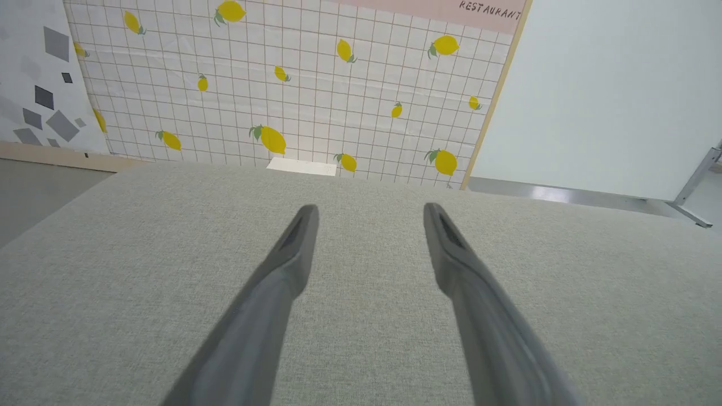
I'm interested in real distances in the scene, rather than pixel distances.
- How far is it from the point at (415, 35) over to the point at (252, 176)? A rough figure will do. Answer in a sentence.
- My estimate is 621 mm.
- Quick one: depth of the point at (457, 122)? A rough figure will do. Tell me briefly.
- Estimated at 881 mm.
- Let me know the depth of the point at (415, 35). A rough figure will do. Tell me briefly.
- Somewhere near 761 mm.
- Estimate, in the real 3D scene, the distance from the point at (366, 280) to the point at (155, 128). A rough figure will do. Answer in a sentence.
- It's about 972 mm.
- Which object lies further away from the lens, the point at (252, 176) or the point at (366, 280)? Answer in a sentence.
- That would be the point at (252, 176).
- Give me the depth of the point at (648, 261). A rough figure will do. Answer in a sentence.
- It's roughly 341 mm from the lens.
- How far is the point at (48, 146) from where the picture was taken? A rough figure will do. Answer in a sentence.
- That's 931 mm.
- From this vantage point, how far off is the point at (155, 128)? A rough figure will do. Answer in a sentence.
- It's roughly 897 mm from the lens.
